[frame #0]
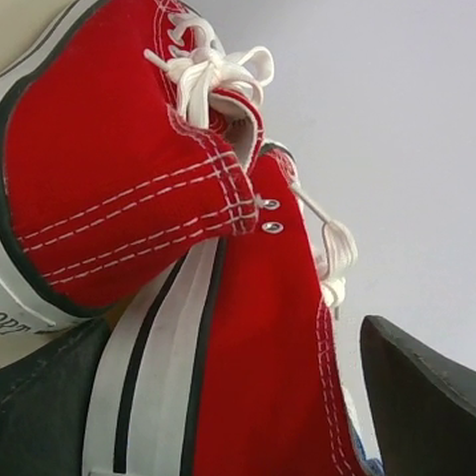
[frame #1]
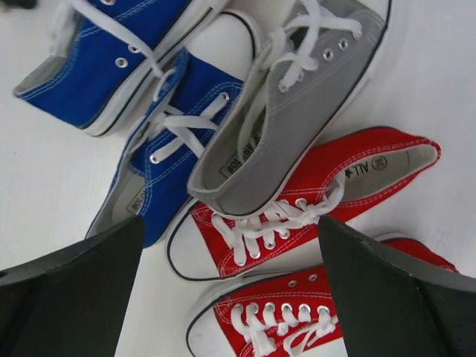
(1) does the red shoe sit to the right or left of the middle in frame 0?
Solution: Left
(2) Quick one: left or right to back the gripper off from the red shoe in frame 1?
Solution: Left
